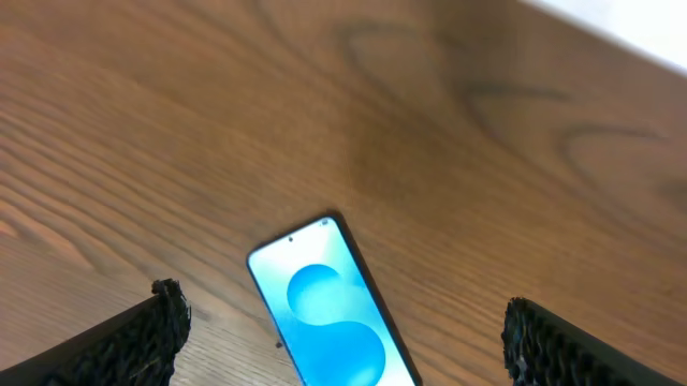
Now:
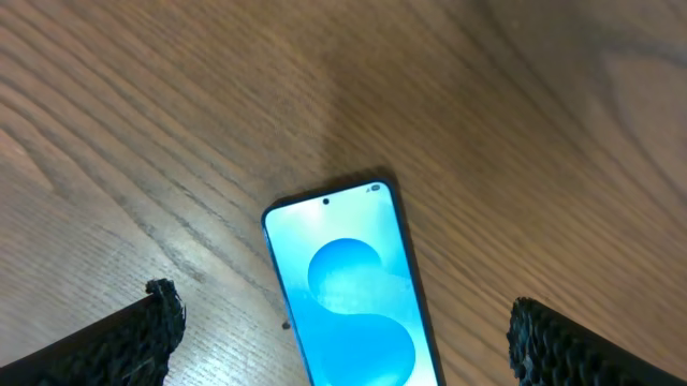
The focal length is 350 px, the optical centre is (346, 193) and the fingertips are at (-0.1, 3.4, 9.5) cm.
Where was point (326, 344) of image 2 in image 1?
[310, 350]
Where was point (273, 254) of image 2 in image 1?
[258, 286]
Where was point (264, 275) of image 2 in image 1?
[255, 305]
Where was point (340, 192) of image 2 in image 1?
[299, 230]
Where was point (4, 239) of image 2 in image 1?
[58, 313]
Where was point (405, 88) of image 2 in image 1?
[334, 149]
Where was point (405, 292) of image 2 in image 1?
[365, 299]
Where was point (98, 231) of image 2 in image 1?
[127, 294]
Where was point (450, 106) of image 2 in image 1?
[370, 154]
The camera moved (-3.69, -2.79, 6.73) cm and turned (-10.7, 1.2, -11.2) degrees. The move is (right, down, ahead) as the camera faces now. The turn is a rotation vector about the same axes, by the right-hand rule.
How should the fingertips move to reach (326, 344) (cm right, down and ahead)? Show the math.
In image 1: (310, 350)
Lens distortion: small
Corrected for the turn = (310, 350) rotated by (10.7, -1.2, 11.2) degrees = (283, 268)
Parallax in y = 268 − 344 = -76 px
Pixels from centre = 268 − 193 = 75 px
Depth = (focal length × move down − pixels from centre × move ahead) ÷ parallax = (350 × (-2.79) − 75 × 6.73) ÷ (-76) = (-976.5 − 504.75) ÷ (-76) = -1481.25 ÷ (-76) = 19.5 cm
Right of the camera = (x − centre x) × depth ÷ focal length = (326 − 346) × 19.5 ÷ 350 = -1.1 cm
Down from the camera = (y − centre y) × depth ÷ focal length = (344 − 193) × 19.5 ÷ 350 = 8.4 cm
From the fingertips = (right, down, depth) − fingertips = (-1.1, 8.4, 19.5) − (-0.1, 3.4, 9.5) = (-1.0, 5.0, 10.0) cm
Would the fingertips close on that exact spot? no
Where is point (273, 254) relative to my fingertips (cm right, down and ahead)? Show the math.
In image 1: (258, 286)
Lens distortion: small
Corrected for the turn = (258, 286) rotated by (10.7, -1.2, 11.2) degrees = (243, 200)
Parallax in y = 200 − 254 = -54 px
Pixels from centre = 200 − 193 = 7 px
Depth = (focal length × move down − pixels from centre × move ahead) ÷ parallax = (350 × (-2.79) − 7 × 6.73) ÷ (-54) = (-976.5 − 47.11) ÷ (-54) = -1023.61 ÷ (-54) = 19.0 cm
Right of the camera = (x − centre x) × depth ÷ focal length = (273 − 346) × 19.0 ÷ 350 = -4.0 cm
Down from the camera = (y − centre y) × depth ÷ focal length = (254 − 193) × 19.0 ÷ 350 = 3.3 cm
From the fingertips = (right, down, depth) − fingertips = (-4.0, 3.3, 19.0) − (-0.1, 3.4, 9.5) = (-3.9, -0.1, 9.5) cm
Would the fingertips close on that exact spot? no
